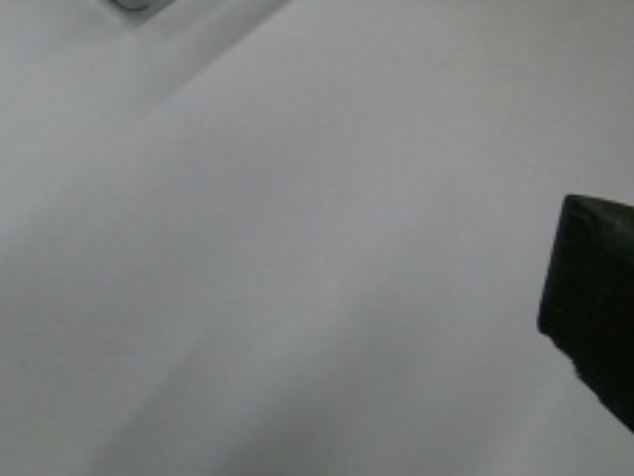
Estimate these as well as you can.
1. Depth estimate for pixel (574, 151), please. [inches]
7.5 inches
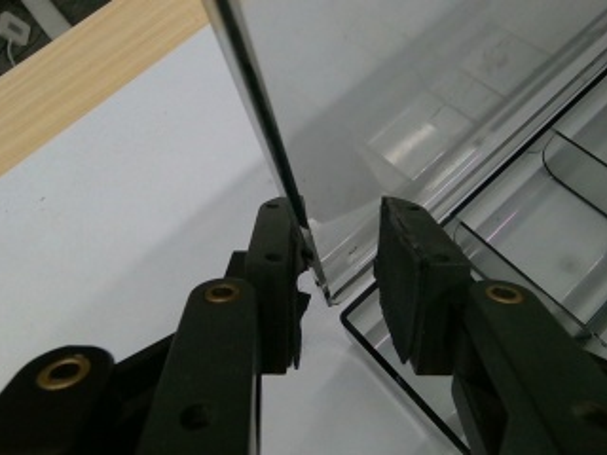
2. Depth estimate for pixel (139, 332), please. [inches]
7.2 inches
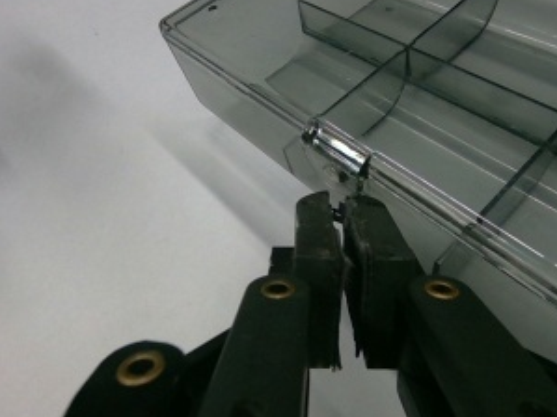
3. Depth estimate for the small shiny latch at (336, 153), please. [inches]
3.7 inches
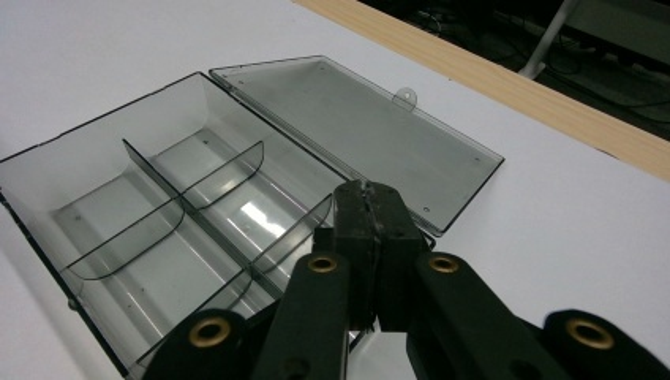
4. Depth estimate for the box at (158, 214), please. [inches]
7.2 inches
